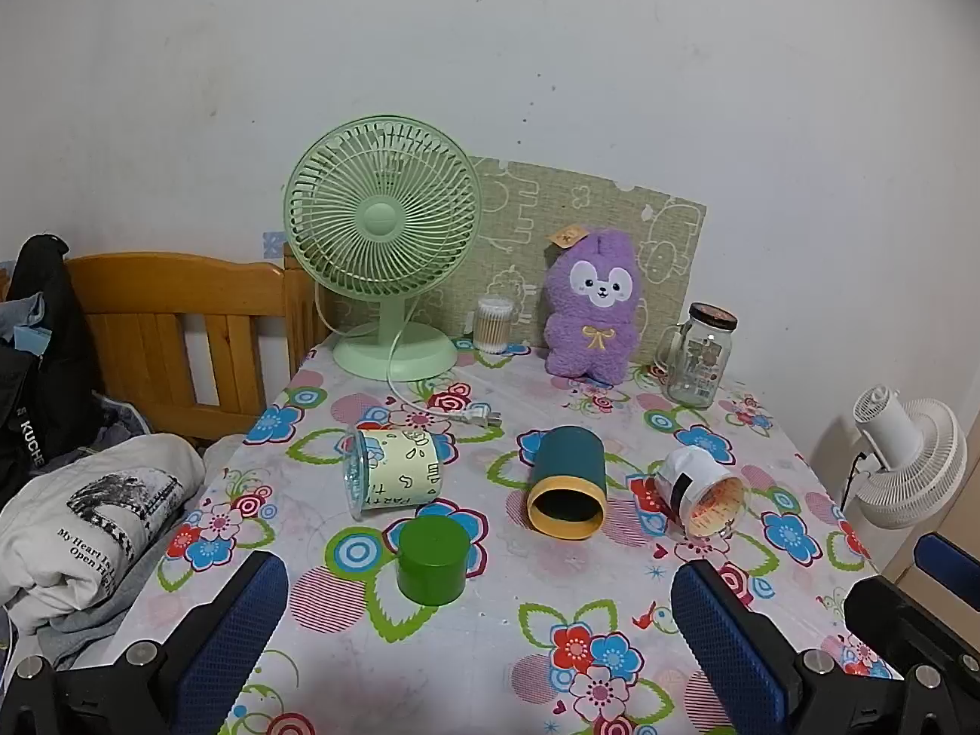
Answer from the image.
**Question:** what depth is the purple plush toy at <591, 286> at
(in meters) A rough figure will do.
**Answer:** 0.61 m

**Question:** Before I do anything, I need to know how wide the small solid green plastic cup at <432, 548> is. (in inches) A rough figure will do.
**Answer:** 2 in

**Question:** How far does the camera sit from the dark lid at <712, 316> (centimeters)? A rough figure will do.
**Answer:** 56 cm

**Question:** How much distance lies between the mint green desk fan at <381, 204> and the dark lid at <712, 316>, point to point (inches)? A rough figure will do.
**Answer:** 18 in

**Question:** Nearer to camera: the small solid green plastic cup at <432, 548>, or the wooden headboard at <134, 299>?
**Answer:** the small solid green plastic cup

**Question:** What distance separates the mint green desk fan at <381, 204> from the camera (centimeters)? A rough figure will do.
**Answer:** 43 cm

